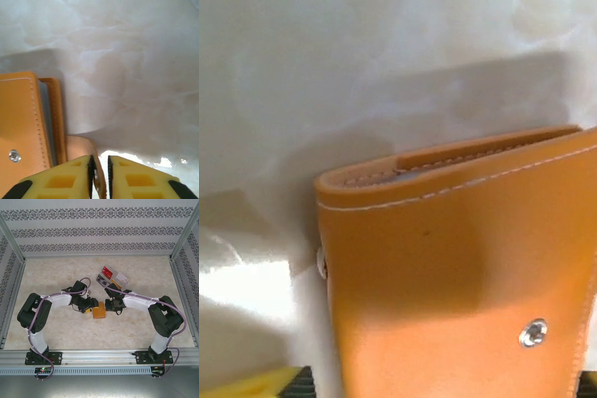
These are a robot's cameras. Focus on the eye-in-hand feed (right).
- pointing line of jaws within 0.75cm of the card holder at x=472, y=293
Answer yes or no.
- no
